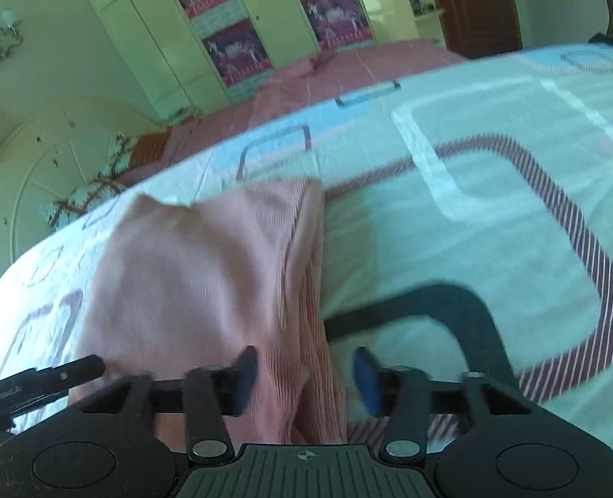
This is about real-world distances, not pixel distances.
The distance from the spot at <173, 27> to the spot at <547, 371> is 262.0 cm.
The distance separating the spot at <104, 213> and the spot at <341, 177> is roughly 50.6 cm.
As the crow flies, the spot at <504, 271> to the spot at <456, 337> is 5.8 cm.
